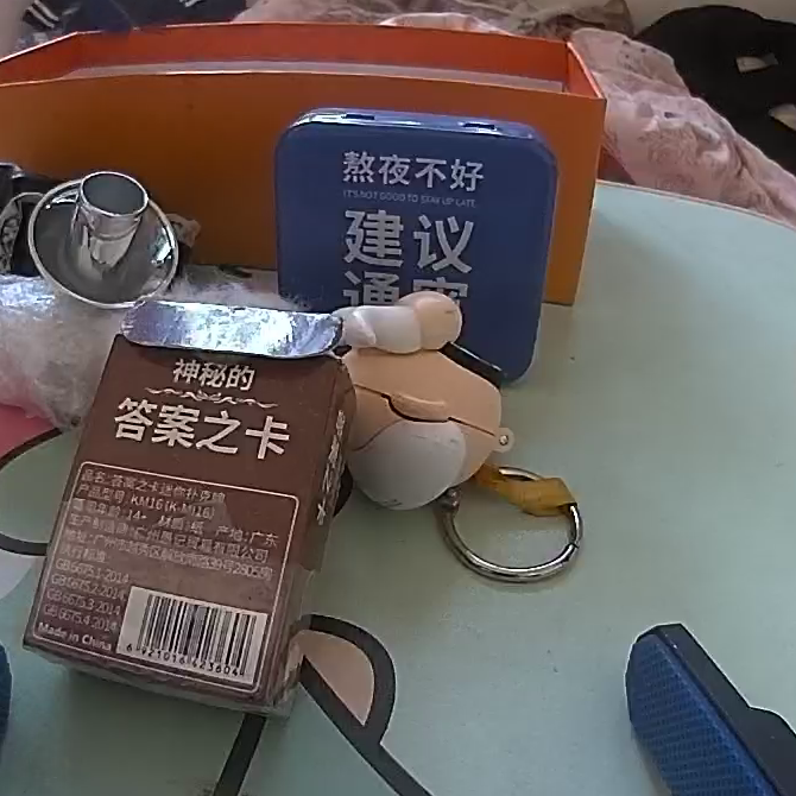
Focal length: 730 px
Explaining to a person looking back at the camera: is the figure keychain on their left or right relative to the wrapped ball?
left
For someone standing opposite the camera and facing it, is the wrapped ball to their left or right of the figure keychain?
right
